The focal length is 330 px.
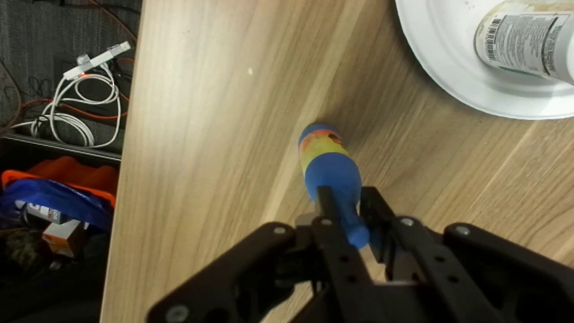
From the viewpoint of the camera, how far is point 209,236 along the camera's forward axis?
29.3 cm

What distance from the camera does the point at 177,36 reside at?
213 millimetres

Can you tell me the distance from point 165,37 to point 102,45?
1264 mm

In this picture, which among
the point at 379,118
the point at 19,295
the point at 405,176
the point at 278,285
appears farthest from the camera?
the point at 19,295

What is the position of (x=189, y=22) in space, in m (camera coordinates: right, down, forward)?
(-0.063, -0.090, 0.209)

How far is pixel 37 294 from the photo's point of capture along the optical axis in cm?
78.4

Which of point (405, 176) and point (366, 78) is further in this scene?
point (405, 176)

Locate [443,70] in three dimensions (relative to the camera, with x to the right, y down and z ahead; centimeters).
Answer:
(9.7, -5.8, 20.6)

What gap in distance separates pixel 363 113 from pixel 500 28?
93 millimetres

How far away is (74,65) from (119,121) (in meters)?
0.262

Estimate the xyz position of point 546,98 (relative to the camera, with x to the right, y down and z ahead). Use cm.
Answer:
(16.7, -4.2, 21.3)

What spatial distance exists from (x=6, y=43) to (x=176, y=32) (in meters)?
1.485

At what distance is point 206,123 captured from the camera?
24.2 centimetres

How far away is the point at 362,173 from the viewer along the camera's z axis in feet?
0.862

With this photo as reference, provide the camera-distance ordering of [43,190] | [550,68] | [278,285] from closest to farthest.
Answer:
[278,285] → [550,68] → [43,190]

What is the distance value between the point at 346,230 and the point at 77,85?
1.498 metres

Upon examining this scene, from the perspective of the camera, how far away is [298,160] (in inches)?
10.11

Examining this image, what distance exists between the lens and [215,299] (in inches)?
3.42

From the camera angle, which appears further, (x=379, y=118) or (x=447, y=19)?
(x=379, y=118)

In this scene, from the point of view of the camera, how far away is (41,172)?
121.5cm

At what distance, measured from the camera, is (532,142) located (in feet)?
0.823

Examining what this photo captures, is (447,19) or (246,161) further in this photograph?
(246,161)

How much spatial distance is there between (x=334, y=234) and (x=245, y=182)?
15.7 centimetres
